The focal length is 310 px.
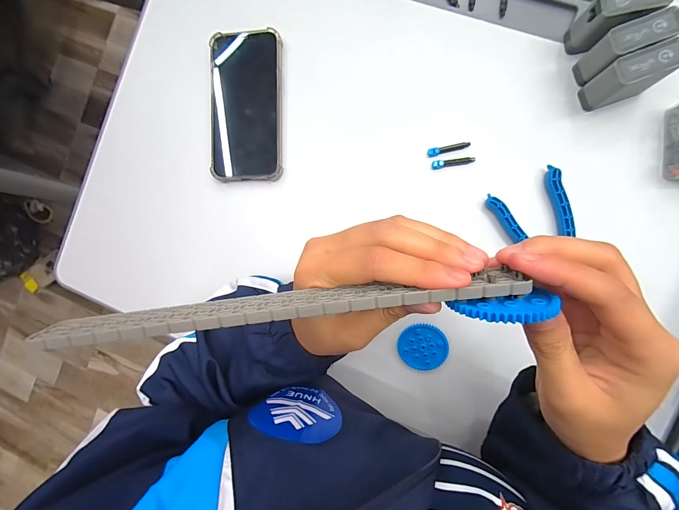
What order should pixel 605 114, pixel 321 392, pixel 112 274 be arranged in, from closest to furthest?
pixel 321 392 → pixel 605 114 → pixel 112 274

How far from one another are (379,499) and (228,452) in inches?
3.65

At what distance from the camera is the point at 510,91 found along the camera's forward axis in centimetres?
32.7

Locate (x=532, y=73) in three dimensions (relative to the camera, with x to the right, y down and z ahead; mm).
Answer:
(199, -188, 320)

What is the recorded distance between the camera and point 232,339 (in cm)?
29.5

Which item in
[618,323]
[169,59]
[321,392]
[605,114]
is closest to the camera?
[618,323]

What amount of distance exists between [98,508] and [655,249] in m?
0.489

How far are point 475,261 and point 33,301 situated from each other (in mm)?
1495

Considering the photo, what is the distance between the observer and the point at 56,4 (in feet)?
3.327

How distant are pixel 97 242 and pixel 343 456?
0.425 metres

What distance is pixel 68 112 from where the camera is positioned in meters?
1.064

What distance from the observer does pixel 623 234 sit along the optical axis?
31.4 cm

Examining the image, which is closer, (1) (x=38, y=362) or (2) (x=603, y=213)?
(2) (x=603, y=213)

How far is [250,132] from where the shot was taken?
0.340 meters

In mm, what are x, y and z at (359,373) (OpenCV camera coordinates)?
(22, 127, 331)

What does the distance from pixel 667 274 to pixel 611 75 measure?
201mm

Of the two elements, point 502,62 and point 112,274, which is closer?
point 502,62

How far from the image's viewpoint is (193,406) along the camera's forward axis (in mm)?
272

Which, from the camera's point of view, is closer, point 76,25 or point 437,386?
point 437,386

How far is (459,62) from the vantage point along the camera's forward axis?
1.114 feet

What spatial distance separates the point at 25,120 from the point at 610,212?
161.5 cm

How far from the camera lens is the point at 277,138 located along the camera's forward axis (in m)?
0.341

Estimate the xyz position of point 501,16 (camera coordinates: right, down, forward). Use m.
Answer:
(0.170, -0.251, 0.325)
